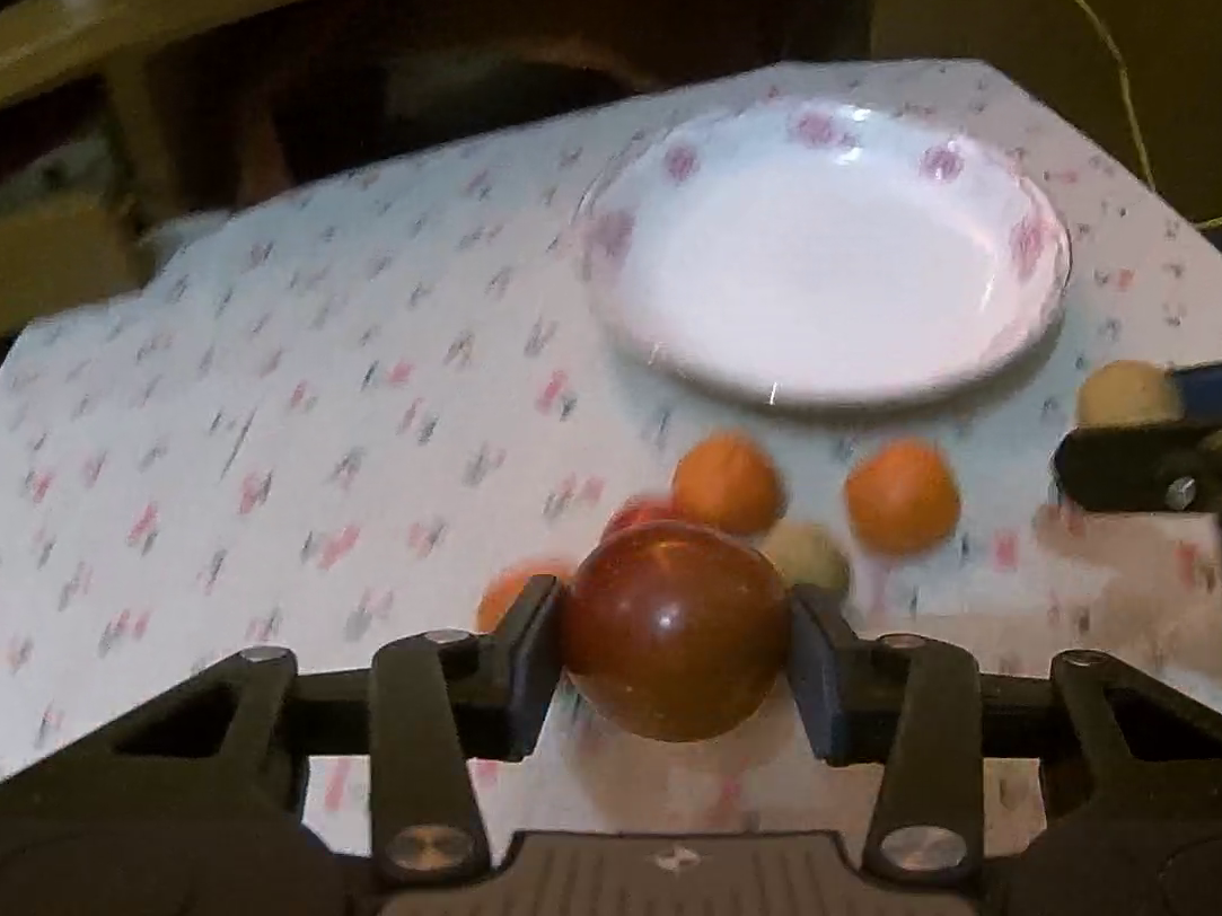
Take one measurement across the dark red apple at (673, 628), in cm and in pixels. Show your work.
Physical span ≈ 4.1 cm
Edges: (624, 728), (722, 533)
Span in the image = √((722 − 624)² + (728 − 533)²) = 218 px
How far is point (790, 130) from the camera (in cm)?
35.2
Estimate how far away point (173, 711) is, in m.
0.075
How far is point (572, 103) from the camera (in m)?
0.462
